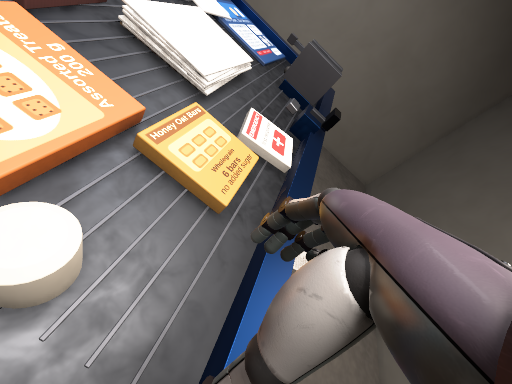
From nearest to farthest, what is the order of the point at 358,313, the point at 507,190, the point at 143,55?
the point at 358,313
the point at 143,55
the point at 507,190

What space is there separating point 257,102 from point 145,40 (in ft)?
1.625

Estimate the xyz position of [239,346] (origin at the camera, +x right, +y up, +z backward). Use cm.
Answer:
(-2.7, -25.5, -38.6)

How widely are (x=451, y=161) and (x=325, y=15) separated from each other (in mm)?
2121

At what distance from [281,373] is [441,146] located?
11.800 feet

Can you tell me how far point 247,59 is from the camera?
1089mm

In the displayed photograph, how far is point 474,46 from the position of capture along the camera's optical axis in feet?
7.793

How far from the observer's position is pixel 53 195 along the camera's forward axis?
0.407m

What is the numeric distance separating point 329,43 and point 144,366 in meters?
3.283

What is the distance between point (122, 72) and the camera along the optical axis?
669mm

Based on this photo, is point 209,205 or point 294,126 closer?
point 209,205

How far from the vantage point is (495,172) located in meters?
2.045

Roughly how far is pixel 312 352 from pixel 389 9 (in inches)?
131.08

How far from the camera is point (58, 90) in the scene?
1.495 ft

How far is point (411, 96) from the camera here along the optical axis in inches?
109.54

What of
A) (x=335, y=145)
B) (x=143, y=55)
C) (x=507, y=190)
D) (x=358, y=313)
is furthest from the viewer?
(x=335, y=145)

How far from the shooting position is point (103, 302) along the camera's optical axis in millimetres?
369

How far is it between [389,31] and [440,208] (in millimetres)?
1932

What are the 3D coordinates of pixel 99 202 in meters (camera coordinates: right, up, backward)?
(-0.298, -0.020, -0.445)

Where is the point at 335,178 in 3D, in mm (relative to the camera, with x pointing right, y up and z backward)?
(1056, 179, -3110)

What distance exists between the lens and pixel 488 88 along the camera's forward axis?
8.280 ft

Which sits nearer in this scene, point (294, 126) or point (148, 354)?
point (148, 354)

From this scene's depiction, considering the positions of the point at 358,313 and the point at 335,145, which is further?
the point at 335,145
